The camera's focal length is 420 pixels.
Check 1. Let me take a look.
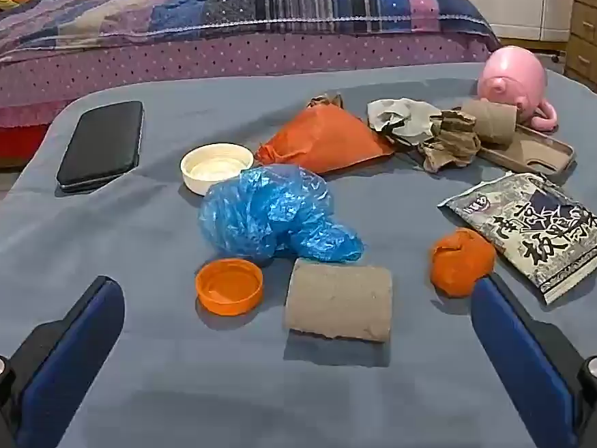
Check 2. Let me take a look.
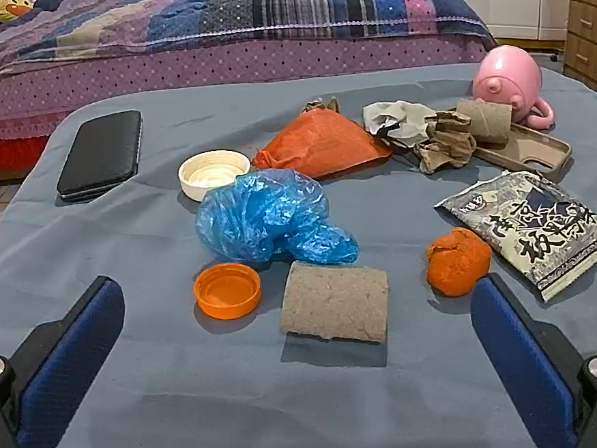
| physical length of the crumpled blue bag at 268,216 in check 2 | 8.5 cm |
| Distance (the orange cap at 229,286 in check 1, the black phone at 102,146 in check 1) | 22.9 cm |
